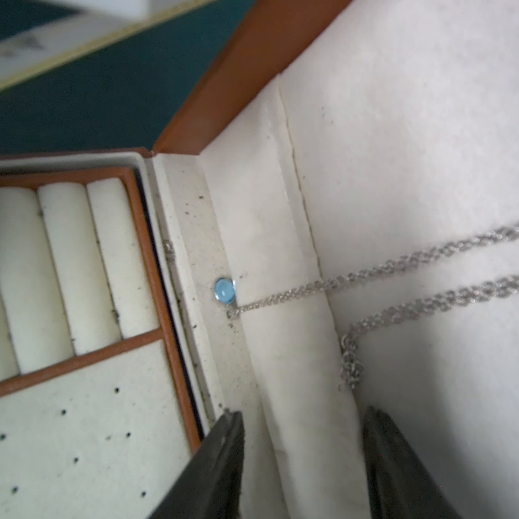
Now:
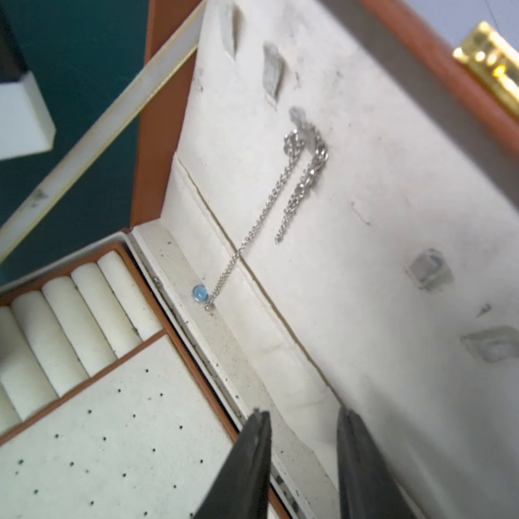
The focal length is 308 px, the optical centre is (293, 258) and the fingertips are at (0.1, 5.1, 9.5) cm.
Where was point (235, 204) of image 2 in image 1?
[356, 211]
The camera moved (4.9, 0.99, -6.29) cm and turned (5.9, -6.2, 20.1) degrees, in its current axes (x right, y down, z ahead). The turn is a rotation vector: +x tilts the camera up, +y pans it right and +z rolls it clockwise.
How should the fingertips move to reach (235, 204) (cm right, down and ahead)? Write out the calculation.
Match in image 1: (356, 211)
Lens distortion: small
Corrected for the turn = (356, 211) rotated by (-5.9, 6.2, -20.1) degrees = (375, 217)
Shift in x = 375 - 235 = 140 px
Pixels from centre = 375 - 293 = 82 px
Depth = (focal length * move right - pixels from centre * move ahead) / shift = (308 * 4.9 - 82 * (-6.29)) / 140 = (1509.2 - (-515.78)) / 140 = 2024.98 / 140 = 14.5 cm
Right of the camera ≈ -2.8 cm
Down from the camera ≈ -2.4 cm
From the fingertips = (right, down, depth) - fingertips = (-2.8, -2.4, 14.5) - (0.1, 5.1, 9.5) = (-2.9, -7.5, 5.0) cm
Between the fingers? no
